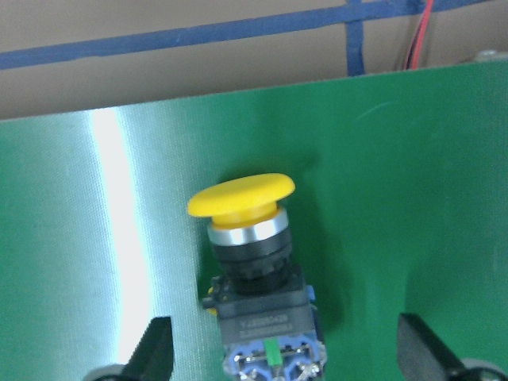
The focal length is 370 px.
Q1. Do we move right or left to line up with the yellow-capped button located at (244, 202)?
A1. Hmm, left.

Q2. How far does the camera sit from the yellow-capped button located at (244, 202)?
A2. That's 0.130 m.

